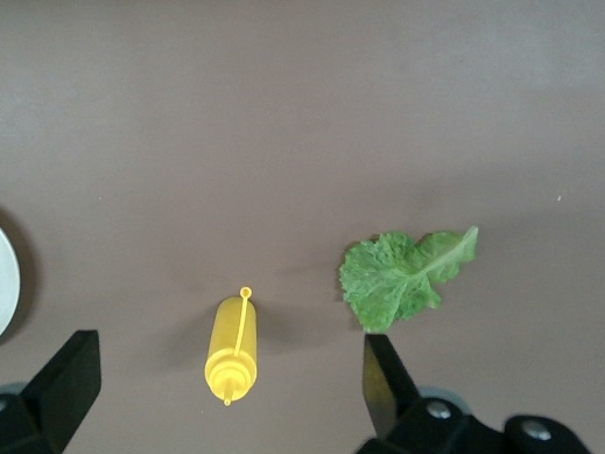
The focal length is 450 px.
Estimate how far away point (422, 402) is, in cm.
10.8
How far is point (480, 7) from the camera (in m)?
0.527
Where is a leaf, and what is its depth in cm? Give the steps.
Position in the image: (391, 271)
Opposite edges: (345, 299), (475, 238)
Size in pixels = √((475 - 345)² + (299 - 238)²) = 144 px
Real size ≈ 16.5 cm
Depth = focal length × real size / size in pixels = 450 × 16.5 / 144 = 51.6 cm
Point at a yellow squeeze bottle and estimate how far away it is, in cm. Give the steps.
Position in the image: (232, 351)
Opposite edges: (210, 347), (256, 346)
Size in pixels = √((256 - 210)² + (347 - 346)²) = 46 px
Real size ≈ 4.4 cm
Depth = focal length × real size / size in pixels = 450 × 4.4 / 46 = 43.0 cm
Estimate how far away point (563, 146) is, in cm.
54.7
